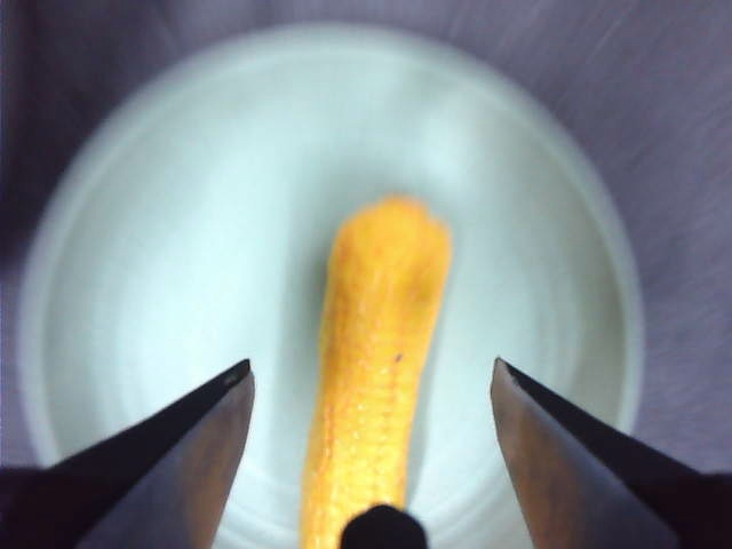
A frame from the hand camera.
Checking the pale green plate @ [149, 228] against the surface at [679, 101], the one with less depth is the pale green plate @ [149, 228].
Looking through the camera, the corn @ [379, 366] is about 0.158 m away.
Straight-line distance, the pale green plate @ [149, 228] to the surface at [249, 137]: 0.047 m.
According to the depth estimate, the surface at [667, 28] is 0.212 m from the camera.
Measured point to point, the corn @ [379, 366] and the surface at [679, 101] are 0.168 m apart.
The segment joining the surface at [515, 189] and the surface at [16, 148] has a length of 0.179 m.
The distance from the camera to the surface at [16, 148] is 0.181 m.
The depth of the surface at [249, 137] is 0.181 m.
